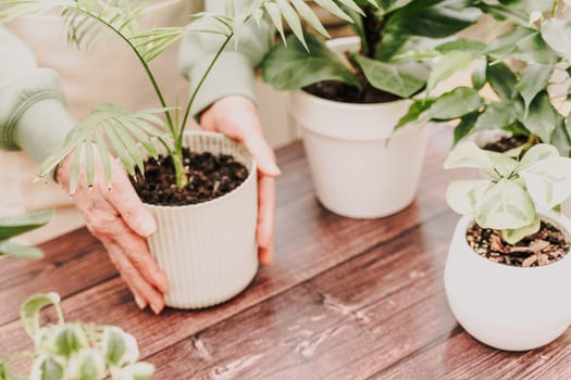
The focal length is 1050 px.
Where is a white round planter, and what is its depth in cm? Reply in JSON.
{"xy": [360, 150], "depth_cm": 124.3}
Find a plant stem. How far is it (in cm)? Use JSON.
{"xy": [140, 60], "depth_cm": 104.6}
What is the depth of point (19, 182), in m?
1.368
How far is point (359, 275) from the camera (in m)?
1.193
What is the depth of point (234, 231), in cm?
111.3
